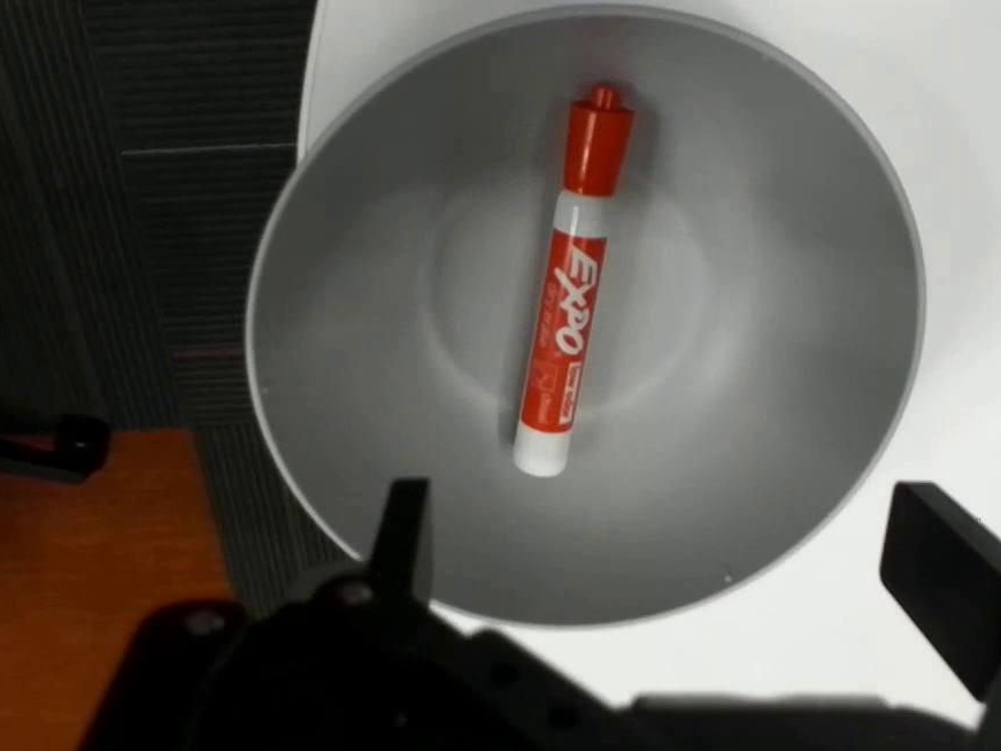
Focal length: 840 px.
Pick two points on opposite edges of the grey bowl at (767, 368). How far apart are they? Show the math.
Actual size ≈ 16.9 cm
Edge pixels: (249, 300), (918, 332)
Size in the image = √((918 - 249)² + (332 - 300)²) = 670 px
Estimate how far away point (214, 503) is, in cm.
116.0
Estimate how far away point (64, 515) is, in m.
1.166
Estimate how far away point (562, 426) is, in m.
0.272
